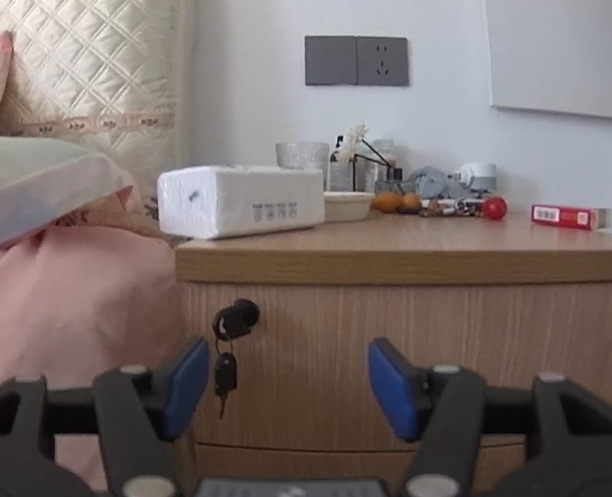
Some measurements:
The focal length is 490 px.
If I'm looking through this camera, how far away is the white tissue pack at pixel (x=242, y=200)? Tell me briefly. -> 38.4 cm, roughly.
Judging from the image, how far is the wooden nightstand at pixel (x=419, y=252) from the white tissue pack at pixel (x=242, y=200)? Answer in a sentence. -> They're about 14.8 cm apart.
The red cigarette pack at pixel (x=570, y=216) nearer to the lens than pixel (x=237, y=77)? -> Yes
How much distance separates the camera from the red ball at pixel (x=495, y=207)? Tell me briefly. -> Looks like 54.1 cm.
